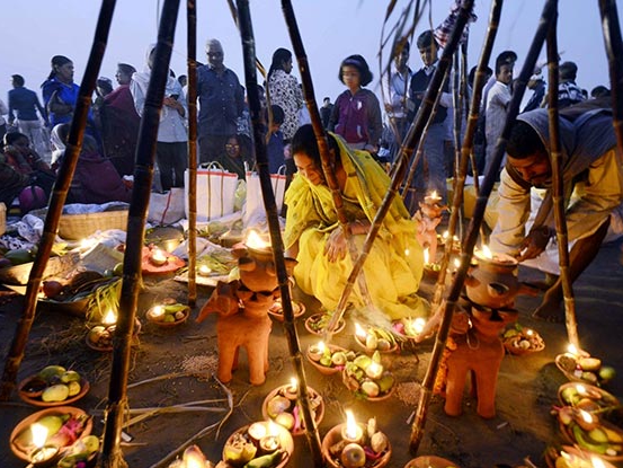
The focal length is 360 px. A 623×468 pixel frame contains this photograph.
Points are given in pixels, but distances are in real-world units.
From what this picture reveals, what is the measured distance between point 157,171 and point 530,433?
8233 mm

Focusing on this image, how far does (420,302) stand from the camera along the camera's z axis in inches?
140

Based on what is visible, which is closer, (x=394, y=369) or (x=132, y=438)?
(x=132, y=438)

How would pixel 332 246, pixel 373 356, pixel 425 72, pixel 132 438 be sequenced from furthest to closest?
pixel 425 72, pixel 332 246, pixel 373 356, pixel 132 438

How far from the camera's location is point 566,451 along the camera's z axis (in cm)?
179

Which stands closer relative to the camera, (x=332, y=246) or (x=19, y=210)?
(x=332, y=246)

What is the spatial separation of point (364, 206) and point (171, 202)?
487cm

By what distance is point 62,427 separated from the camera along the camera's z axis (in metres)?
2.03

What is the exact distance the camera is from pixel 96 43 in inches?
73.9

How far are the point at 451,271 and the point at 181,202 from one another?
505cm

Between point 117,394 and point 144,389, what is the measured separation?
1254mm

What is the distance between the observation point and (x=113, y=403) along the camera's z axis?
1473mm

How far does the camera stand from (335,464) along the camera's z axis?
1.81m

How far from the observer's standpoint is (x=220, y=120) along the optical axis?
7.12 metres

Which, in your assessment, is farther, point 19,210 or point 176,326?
point 19,210

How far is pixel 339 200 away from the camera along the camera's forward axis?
2.56 m

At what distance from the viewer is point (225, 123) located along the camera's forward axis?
7.17 meters

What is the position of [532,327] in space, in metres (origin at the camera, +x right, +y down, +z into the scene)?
(2.16, 0.91, 3.33)

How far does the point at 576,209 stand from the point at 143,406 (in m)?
3.83

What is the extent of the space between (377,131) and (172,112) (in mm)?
3934

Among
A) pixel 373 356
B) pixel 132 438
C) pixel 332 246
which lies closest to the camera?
pixel 132 438

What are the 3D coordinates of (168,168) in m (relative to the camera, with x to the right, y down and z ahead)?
(-2.85, -1.32, 7.42)

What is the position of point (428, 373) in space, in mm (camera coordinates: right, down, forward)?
(618, 731, 1830)
